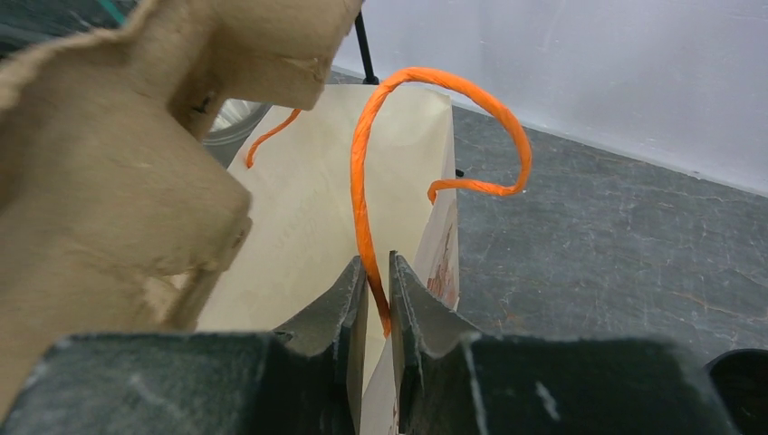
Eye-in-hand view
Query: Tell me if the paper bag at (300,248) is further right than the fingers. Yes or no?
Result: no
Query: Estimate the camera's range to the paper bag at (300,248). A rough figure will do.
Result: approximately 302 mm
